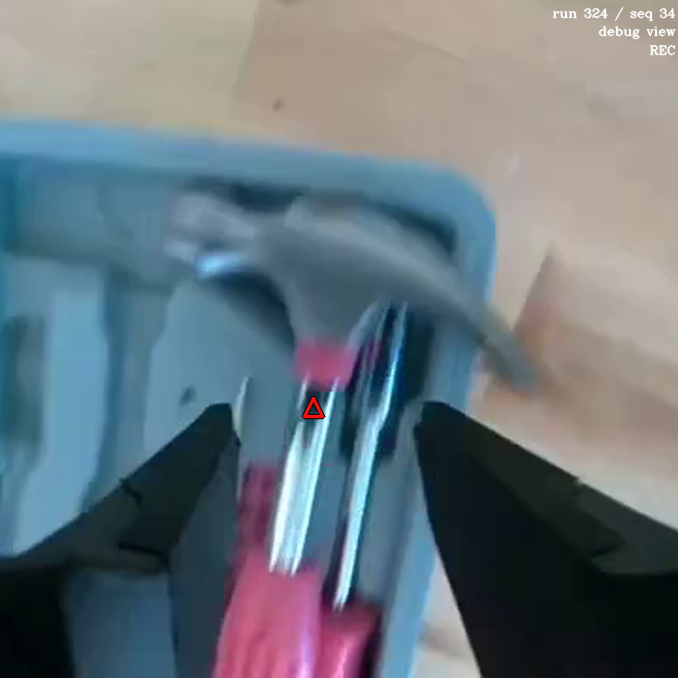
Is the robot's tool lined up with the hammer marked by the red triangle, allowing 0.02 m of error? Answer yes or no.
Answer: yes
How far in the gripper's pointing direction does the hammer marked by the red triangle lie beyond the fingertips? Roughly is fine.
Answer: 0.03 m
